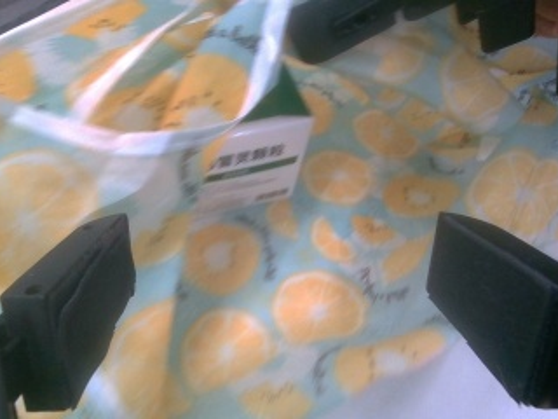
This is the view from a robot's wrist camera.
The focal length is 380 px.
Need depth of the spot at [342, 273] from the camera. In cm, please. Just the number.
22.7

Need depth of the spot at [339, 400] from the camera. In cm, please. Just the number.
18.7

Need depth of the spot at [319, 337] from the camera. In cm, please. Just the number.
20.1

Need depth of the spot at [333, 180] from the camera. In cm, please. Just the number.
26.1

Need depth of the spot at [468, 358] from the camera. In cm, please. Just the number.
21.9

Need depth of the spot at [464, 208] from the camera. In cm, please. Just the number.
25.4

